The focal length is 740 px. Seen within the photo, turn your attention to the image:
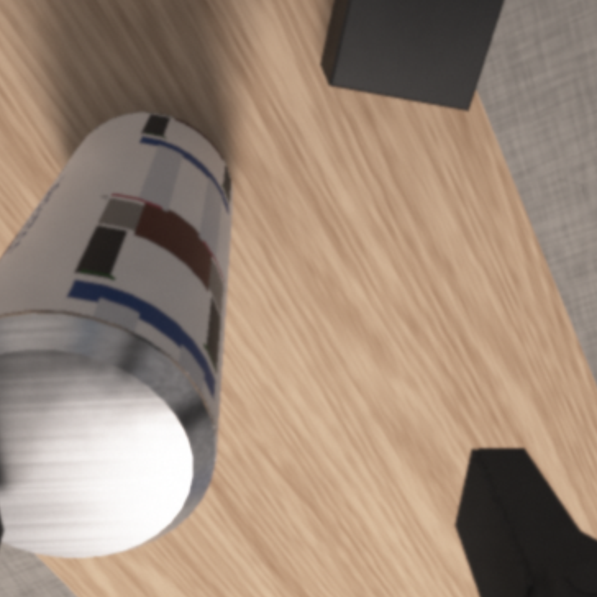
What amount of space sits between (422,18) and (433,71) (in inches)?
0.53

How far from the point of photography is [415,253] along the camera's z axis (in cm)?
25.5

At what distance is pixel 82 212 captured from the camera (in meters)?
0.150

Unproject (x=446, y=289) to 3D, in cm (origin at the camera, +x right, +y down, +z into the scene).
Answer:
(5.1, -0.3, 26.2)

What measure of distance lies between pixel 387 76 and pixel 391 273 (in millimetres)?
79

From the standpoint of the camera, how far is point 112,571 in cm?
32.0

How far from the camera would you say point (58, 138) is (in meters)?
0.229

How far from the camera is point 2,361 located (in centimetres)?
11.1

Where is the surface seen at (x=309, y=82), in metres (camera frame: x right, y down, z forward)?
(0.003, -0.065, 0.227)

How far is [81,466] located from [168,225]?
0.186 ft

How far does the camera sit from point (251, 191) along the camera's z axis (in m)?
0.241

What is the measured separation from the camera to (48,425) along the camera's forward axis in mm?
117

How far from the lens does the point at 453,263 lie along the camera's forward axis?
0.258m
